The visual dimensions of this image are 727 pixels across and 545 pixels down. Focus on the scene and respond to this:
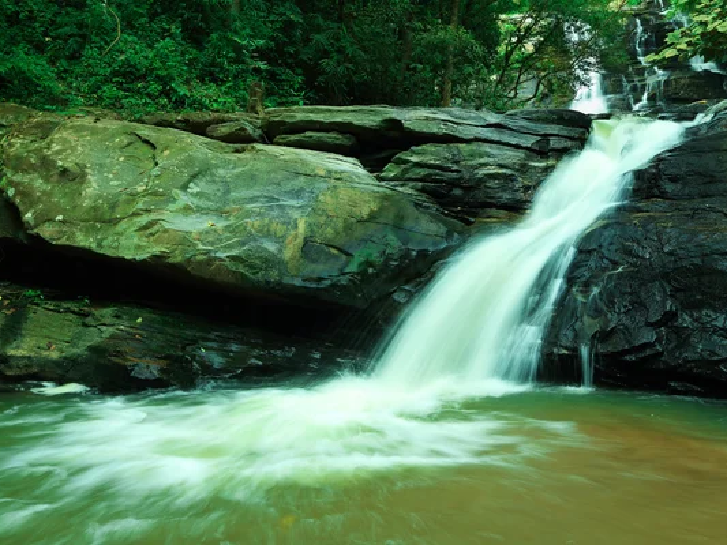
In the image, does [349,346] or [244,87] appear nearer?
[349,346]

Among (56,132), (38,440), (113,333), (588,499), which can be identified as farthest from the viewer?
(56,132)

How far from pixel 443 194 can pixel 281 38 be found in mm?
6604

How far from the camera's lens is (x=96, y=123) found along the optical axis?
262 inches

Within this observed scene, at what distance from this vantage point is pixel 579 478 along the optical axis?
294 centimetres

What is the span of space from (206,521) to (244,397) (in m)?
2.49

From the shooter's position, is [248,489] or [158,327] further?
[158,327]

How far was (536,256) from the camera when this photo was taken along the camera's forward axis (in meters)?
6.26

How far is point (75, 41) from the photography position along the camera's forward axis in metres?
9.88

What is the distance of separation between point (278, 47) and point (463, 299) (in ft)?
28.1

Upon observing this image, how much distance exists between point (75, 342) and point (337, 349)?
273cm

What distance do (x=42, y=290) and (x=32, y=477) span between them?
139 inches

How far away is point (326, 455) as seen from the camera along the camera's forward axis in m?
3.45

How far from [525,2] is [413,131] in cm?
909

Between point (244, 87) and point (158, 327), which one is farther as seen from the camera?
point (244, 87)

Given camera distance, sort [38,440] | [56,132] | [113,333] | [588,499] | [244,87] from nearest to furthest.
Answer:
[588,499]
[38,440]
[113,333]
[56,132]
[244,87]

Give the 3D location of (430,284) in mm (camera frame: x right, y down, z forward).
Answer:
(817, 141, 6294)

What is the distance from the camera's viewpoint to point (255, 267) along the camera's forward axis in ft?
17.9

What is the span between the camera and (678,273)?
17.1ft

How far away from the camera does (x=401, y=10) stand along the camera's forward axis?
38.0 ft

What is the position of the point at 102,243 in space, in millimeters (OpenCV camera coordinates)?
(-2772, -312, 5596)

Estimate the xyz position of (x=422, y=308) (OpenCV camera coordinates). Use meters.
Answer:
(0.70, 0.43, 6.16)

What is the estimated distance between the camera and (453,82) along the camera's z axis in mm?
13172
